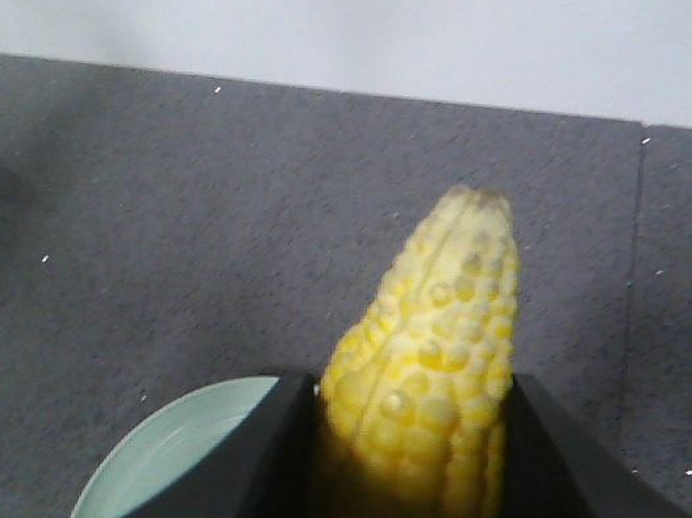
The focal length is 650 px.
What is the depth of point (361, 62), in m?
0.596
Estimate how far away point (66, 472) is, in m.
0.427
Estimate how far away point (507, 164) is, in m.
0.549
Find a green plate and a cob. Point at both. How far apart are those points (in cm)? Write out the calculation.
Green plate: pixel (178, 434), depth ≈ 41.7 cm
Cob: pixel (408, 451), depth ≈ 9.8 cm
Offset across the image ≈ 16.8 cm
Depth offset = 41.7 − 9.8 = 31.9 cm
Distance = √(offset across the image² + depth offset²) = √(16.8² + 31.9²) = 36.1 cm
